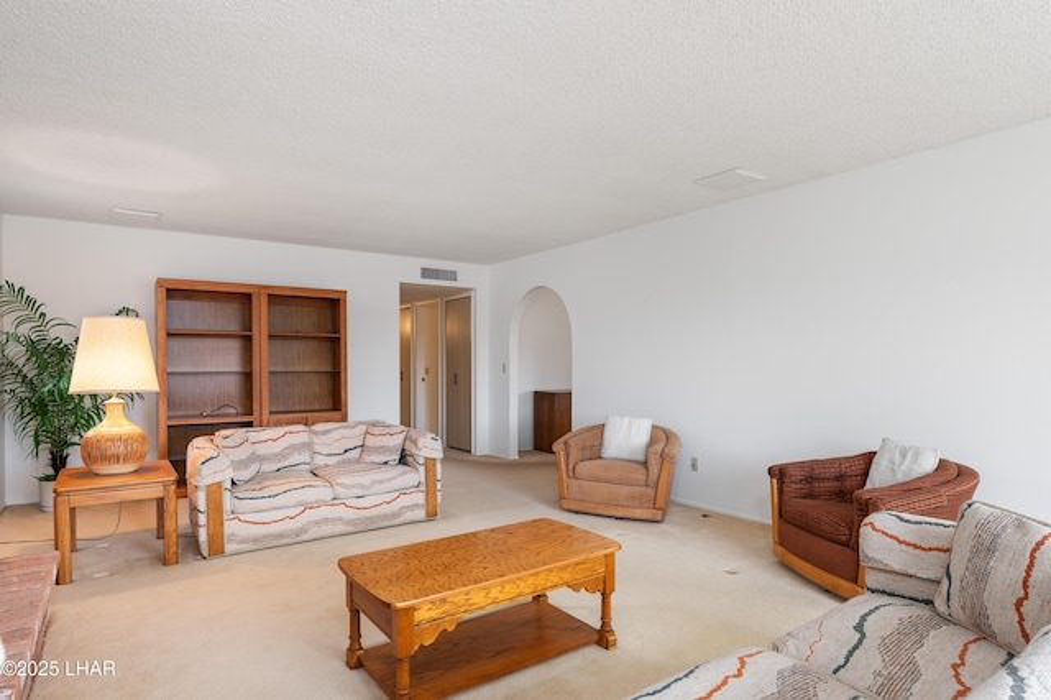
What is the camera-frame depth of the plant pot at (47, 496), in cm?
500.8
